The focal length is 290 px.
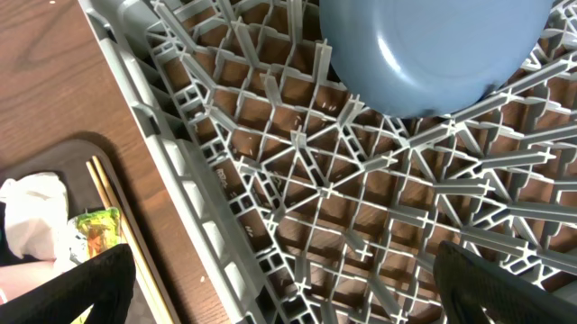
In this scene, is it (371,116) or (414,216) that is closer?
(414,216)

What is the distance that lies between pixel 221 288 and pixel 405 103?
0.209 m

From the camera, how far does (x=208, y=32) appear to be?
0.334 m

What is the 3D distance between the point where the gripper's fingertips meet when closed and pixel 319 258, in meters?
0.224

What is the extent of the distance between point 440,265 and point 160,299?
30.8 centimetres

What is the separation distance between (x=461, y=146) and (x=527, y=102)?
81mm

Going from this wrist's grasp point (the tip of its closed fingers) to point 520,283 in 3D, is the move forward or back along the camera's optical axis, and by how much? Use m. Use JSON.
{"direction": "back", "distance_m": 0.031}

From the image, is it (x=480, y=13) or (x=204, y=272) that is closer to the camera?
(x=480, y=13)

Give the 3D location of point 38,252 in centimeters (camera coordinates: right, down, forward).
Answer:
(-26.8, 10.0, 31.4)

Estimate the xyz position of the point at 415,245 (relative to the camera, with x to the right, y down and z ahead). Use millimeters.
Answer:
(131, 86, 296)

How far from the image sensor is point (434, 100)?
24.3cm

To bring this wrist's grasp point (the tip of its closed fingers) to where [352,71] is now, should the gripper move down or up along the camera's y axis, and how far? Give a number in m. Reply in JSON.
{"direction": "up", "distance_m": 0.109}

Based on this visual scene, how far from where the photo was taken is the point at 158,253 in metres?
0.324

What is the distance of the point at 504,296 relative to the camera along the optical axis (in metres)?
0.064

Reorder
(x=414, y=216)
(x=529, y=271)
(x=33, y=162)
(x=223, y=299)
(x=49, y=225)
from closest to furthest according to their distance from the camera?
(x=223, y=299)
(x=414, y=216)
(x=529, y=271)
(x=49, y=225)
(x=33, y=162)

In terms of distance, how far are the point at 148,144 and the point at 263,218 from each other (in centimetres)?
13.4

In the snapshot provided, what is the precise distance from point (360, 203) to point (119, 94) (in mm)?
303

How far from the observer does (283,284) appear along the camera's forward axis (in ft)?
0.219

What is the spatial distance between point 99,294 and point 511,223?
346mm

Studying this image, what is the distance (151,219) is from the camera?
0.328 meters

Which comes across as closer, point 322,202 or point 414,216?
point 414,216

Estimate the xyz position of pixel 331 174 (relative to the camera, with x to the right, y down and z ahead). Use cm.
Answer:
(4.8, 1.4, 30.6)

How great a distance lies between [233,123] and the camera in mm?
308

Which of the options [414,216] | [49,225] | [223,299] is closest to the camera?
[223,299]

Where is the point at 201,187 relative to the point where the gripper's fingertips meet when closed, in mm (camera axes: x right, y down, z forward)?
(-77, -10, 173)

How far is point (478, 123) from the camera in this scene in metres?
0.294

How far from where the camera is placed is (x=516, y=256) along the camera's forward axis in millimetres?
279
